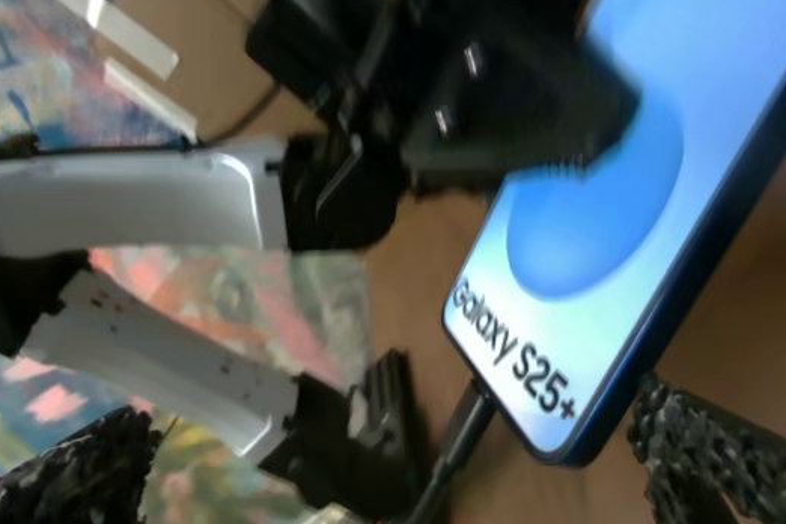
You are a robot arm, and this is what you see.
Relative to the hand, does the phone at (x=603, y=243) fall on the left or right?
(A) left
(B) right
(B)
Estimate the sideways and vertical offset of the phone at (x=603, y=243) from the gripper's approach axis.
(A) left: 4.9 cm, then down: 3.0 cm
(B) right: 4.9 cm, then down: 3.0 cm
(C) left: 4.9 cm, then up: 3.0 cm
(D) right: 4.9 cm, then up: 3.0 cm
(D)
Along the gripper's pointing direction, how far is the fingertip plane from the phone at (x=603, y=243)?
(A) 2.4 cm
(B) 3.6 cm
(A)
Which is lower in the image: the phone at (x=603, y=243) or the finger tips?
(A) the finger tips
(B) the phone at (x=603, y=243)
(A)
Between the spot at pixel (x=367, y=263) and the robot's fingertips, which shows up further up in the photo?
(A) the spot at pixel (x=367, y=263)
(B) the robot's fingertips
(A)
